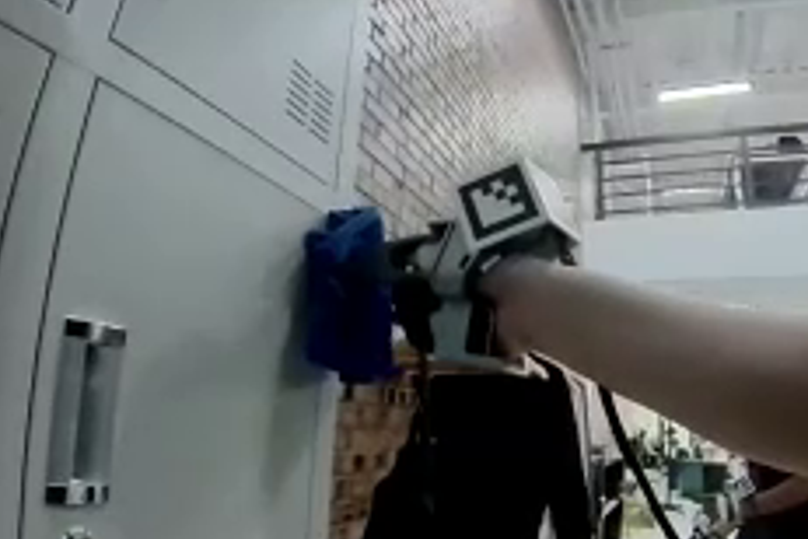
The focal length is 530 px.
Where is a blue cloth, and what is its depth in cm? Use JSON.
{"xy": [351, 274], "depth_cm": 46.4}
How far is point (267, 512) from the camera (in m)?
0.413
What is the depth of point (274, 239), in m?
0.426
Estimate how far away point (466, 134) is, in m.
2.126
